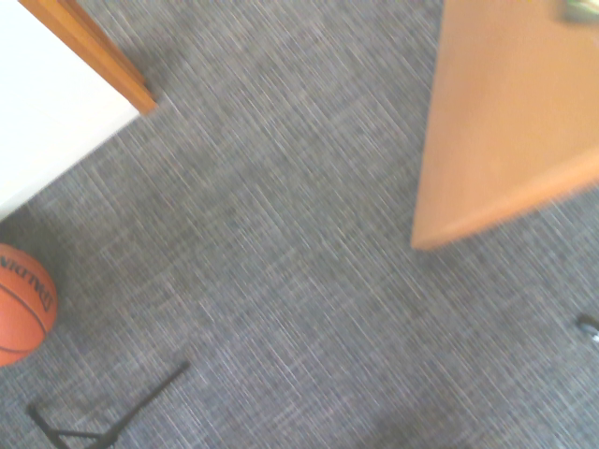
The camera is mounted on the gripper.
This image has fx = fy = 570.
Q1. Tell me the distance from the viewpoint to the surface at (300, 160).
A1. 46.0 in

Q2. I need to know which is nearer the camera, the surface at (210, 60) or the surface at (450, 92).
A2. the surface at (450, 92)

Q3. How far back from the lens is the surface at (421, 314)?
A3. 44.7 in

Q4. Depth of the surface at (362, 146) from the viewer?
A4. 45.9 in

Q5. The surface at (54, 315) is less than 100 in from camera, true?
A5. yes

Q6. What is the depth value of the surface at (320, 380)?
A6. 44.6 in

